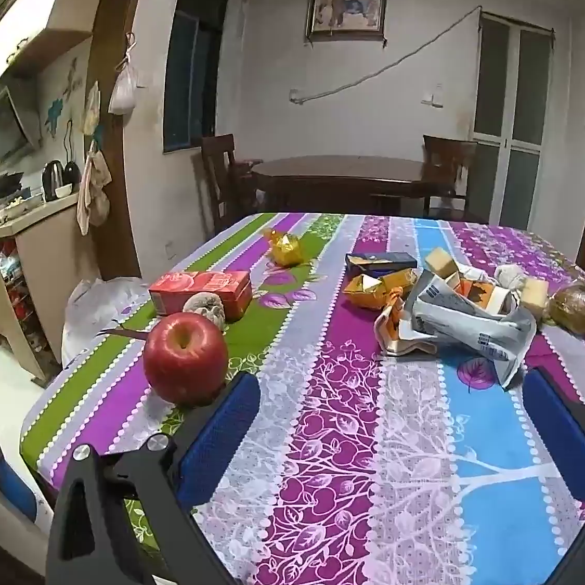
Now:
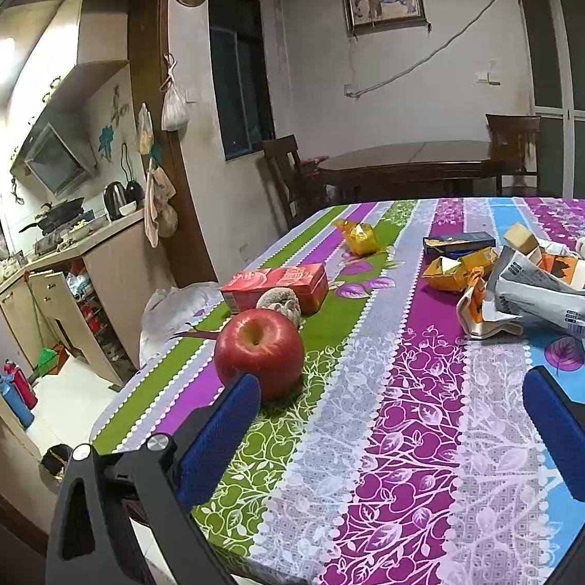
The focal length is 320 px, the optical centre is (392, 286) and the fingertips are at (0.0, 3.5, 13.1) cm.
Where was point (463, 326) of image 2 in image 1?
[380, 342]
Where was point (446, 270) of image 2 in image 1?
[366, 288]
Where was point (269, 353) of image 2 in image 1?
[196, 358]
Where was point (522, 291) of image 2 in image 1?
[438, 313]
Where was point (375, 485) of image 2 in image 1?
[297, 489]
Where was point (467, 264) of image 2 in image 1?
[387, 283]
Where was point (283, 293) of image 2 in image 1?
[209, 298]
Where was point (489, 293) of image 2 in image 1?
[406, 313]
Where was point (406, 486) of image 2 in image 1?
[327, 491]
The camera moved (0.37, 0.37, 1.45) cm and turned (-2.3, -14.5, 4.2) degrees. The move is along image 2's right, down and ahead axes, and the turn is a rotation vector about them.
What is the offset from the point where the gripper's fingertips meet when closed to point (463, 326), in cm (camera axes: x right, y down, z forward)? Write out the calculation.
Match in image 1: (380, 342)
Lens distortion: small
Corrected for the turn = (380, 342) rotated by (2.3, 14.5, -4.2) degrees = (466, 328)
Shift in x = 466 - 463 = 3 px, too small to triangulate
Depth by eye ≈ 29.3 cm
Right of the camera ≈ 6.7 cm
Down from the camera ≈ 3.8 cm
Offset = (right, down, depth) - fingertips = (6.7, 3.8, 29.3) - (0.0, 3.5, 13.1) = (6.7, 0.3, 16.2) cm
Between the fingers? no
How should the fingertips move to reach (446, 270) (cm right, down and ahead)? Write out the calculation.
Match in image 1: (366, 288)
Lens distortion: small
Corrected for the turn = (366, 288) rotated by (2.3, 14.5, -4.2) degrees = (447, 274)
Shift in y = 274 - 270 = 4 px, too small to triangulate
Depth by eye ≈ 35.0 cm
Right of the camera = (x - centre x) × depth / focal length = (446 - 392) × 35.0 / 320 = 5.9 cm
Down from the camera = (y - centre y) × depth / focal length = (270 - 286) × 35.0 / 320 = -1.8 cm
Offset = (right, down, depth) - fingertips = (5.9, -1.8, 35.0) - (0.0, 3.5, 13.1) = (5.9, -5.3, 21.9) cm
Between the fingers? no
